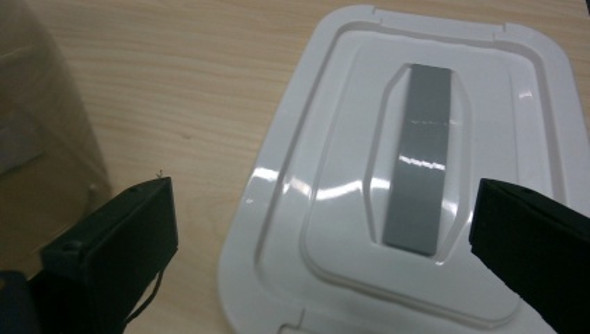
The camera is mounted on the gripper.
Calculate the distance from the spot at column 124, row 138 to the lid @ column 347, row 209. Measure in cm. No need to be exact. -> 15 cm
Give the depth of the grey strip handle @ column 420, row 156 relative to the camera. Measure in cm. No need to be exact. -> 17 cm
How much distance separates the camera from the lid @ column 347, row 209 (cm)? No need to be exact. -> 15 cm
How far is the spot at column 274, row 121 from me, looking through this camera (cm)? No need to be exact. -> 18 cm
closer to camera: the spot at column 578, row 145 or the spot at column 93, row 84? -> the spot at column 578, row 145
